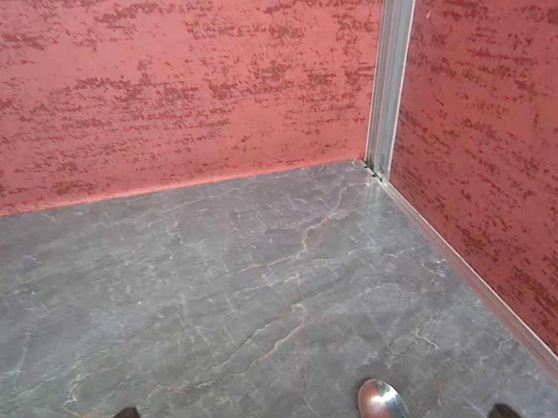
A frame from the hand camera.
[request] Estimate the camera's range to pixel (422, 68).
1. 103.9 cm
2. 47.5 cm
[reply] 2
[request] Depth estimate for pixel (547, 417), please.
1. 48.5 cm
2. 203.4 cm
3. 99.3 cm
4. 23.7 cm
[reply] 4
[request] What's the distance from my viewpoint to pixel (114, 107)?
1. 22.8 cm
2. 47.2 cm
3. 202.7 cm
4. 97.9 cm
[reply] 2
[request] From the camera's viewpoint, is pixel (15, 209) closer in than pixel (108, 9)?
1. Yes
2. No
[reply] 2
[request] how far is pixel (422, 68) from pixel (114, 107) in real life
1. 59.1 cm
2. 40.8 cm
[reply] 2
